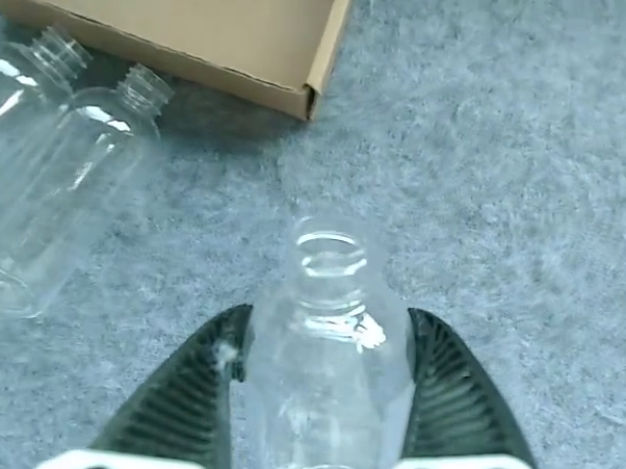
what is distance of point (x=622, y=32) to the camera
Use inches.
Answer:
8.9 in.
Please determine how far apart point (x=135, y=47) and point (x=538, y=115) are. Use inches.
Answer:
7.2 in.
How far off is point (x=600, y=435) from point (x=199, y=321) (inches)?
Answer:
7.6 in.
Compute the depth of point (x=600, y=435) in camera coordinates. Use inches.
Answer:
8.4 in.
In this picture, how far from the camera is point (x=135, y=47) (inches)?
Answer:
7.5 in.
How far apart are point (x=580, y=51) and point (x=622, y=32) in real space, point to point (inches)?
Answer:
1.0 in.
Estimate how far from the lens point (x=199, y=321) is. Use inches.
Answer:
8.4 in.
Depth reading at point (x=610, y=146) (inches)?
Answer:
8.8 in.
